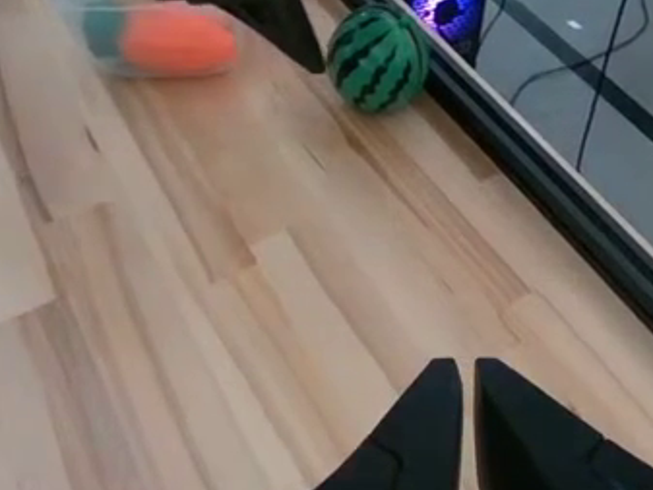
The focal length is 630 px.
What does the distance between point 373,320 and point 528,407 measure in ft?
0.793

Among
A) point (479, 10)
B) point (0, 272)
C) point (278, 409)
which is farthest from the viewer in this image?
point (479, 10)

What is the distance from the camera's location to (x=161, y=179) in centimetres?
38.5

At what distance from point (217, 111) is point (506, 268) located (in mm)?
209

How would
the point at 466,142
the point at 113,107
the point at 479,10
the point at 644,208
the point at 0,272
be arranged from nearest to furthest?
the point at 0,272 → the point at 466,142 → the point at 113,107 → the point at 479,10 → the point at 644,208

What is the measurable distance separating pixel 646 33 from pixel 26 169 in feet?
6.174

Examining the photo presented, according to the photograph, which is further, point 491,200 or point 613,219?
point 491,200

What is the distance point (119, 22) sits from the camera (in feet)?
1.308

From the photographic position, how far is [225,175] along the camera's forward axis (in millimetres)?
385

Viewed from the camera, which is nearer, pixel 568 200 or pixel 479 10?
pixel 568 200

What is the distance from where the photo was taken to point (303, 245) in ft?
1.155

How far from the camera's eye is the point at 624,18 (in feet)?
6.024

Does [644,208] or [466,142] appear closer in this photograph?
[466,142]

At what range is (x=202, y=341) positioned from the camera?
320 mm

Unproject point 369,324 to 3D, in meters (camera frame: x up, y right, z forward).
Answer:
(-0.041, 0.022, 0.321)

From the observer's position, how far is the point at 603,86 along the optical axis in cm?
165.5

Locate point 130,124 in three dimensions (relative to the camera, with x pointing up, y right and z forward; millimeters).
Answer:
(74, -119, 414)

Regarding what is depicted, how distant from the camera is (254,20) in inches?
13.21

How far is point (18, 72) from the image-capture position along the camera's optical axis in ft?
1.468

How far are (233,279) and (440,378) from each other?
0.839 ft

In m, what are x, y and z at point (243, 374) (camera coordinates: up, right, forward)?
(-0.063, -0.039, 0.308)

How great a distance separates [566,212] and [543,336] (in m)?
0.074

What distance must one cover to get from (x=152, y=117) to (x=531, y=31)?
1.649 metres
